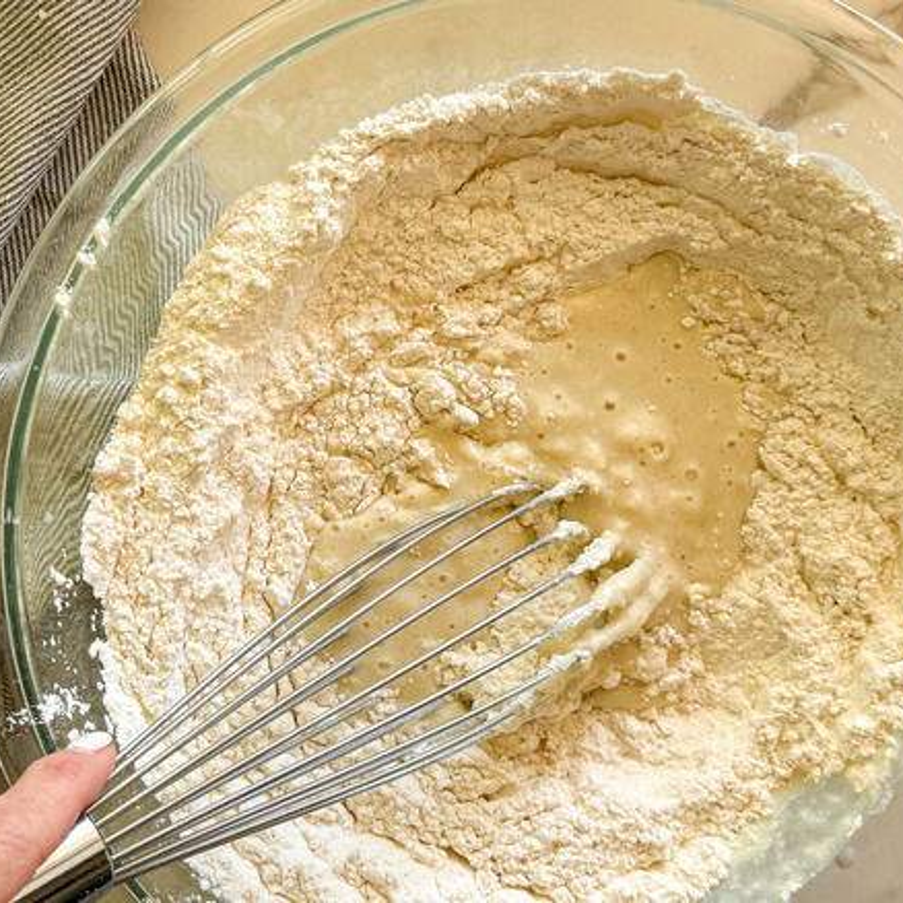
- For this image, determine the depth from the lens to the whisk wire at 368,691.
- Its depth is about 39.6 cm.
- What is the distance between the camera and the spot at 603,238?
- I'd say 43.5 cm.
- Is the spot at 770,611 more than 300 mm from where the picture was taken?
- Yes.
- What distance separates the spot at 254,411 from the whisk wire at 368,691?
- Close to 7.9 cm.
